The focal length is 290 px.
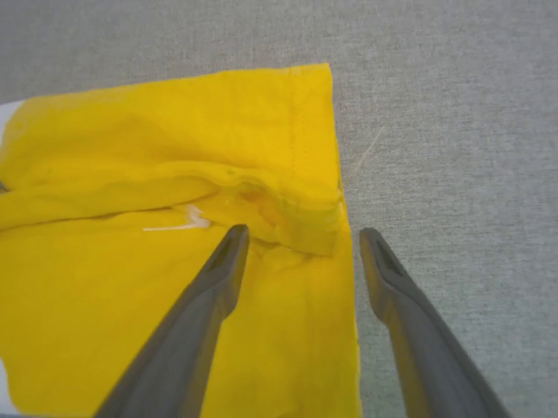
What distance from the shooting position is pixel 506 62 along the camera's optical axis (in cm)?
12.7

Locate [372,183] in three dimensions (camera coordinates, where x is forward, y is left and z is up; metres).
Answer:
(0.123, -0.041, 0.011)

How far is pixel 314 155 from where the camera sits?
11.8cm

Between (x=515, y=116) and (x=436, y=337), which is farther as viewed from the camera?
(x=515, y=116)

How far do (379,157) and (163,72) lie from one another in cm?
11.4

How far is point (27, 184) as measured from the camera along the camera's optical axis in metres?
0.137

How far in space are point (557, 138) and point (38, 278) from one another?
24.7cm

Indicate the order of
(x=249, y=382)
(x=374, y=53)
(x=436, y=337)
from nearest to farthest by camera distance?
(x=436, y=337) < (x=249, y=382) < (x=374, y=53)

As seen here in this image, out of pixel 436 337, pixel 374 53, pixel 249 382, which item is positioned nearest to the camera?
pixel 436 337

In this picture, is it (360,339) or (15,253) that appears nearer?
(360,339)

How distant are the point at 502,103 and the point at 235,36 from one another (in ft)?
0.432

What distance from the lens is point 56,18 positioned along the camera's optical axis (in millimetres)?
158

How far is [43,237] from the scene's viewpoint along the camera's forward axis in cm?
13.8

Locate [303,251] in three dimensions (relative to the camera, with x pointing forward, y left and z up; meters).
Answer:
(0.116, -0.010, -0.017)

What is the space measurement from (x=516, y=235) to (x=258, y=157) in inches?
4.42

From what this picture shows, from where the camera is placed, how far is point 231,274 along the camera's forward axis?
8.6 centimetres

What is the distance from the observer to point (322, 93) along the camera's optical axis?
0.406 ft

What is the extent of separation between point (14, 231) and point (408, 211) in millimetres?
186

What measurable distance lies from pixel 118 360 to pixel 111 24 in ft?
0.547

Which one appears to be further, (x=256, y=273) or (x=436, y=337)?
(x=256, y=273)

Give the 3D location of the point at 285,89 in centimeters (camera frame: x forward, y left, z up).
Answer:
(12.5, -0.3, 5.2)

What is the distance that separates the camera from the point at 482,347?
0.354ft

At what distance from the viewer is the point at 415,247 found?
11.7 centimetres
